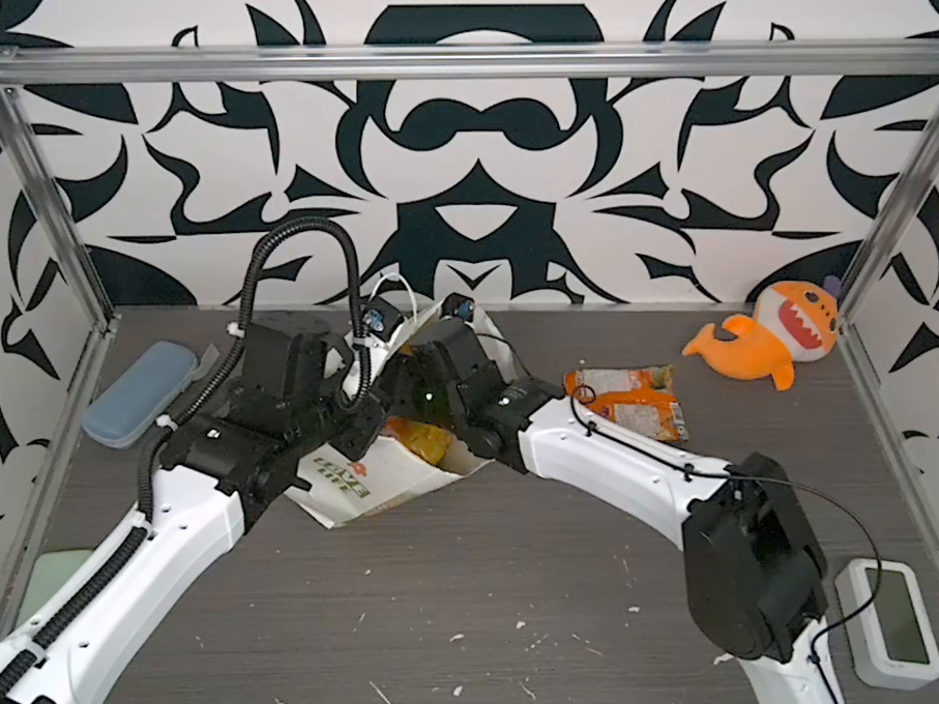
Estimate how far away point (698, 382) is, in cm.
114.0
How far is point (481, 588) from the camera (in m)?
0.943
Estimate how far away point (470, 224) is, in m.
1.168
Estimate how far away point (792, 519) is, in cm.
57.6
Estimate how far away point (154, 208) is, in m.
1.143
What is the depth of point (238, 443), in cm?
59.2
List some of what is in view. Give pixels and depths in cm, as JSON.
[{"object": "orange shark plush toy", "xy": [797, 320], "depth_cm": 111.2}]
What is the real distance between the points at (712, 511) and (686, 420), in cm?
54.6
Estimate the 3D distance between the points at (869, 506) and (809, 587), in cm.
7.7
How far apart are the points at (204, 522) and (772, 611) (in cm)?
40.1
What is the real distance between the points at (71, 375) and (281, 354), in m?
0.782
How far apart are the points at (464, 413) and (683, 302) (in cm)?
67.0
